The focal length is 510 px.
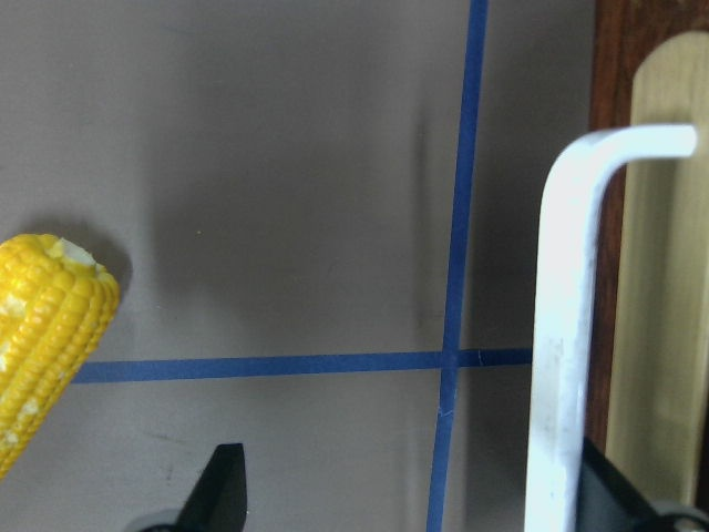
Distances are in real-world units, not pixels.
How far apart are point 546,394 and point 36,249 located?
18.1 cm

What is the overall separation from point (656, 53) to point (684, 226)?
2.16 inches

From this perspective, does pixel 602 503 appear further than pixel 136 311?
No

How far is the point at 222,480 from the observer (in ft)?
0.407

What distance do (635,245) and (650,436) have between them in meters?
0.054

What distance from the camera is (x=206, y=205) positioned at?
23.9 centimetres

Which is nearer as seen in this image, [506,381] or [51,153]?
[51,153]

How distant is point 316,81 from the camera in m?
0.242

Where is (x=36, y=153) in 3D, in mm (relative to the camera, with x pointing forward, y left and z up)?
(216, 136, 48)

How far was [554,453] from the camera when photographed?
12.5 cm

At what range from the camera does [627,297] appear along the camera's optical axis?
0.154 meters

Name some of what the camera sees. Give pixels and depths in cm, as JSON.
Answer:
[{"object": "white metal handle", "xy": [559, 331], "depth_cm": 12.0}, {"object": "corn", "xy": [44, 331], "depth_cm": 18.4}]

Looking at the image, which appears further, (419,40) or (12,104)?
(419,40)

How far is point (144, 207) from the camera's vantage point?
231mm

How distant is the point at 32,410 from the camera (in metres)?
0.192

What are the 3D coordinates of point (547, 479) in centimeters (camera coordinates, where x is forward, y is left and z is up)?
(12.7, -4.7, -5.2)

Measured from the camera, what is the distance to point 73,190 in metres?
0.222

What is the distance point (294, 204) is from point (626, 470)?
173 mm
